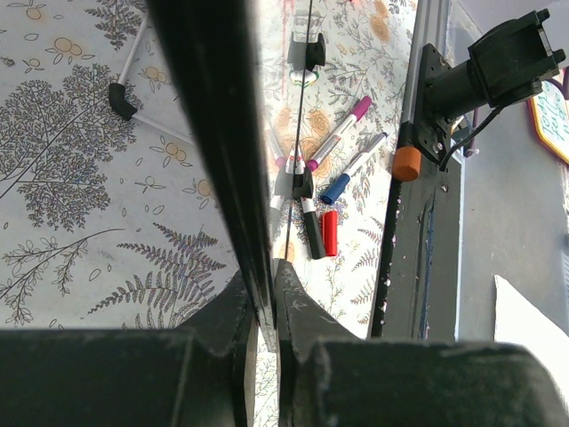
From where the picture was taken, the board near (556, 124) is about 87.3 centimeters away.
From the lens, the spot at pixel (330, 42) is about 43.5 centimeters away.
From the viewpoint of this photo, the spot at pixel (552, 173) is 80.4 centimeters away.
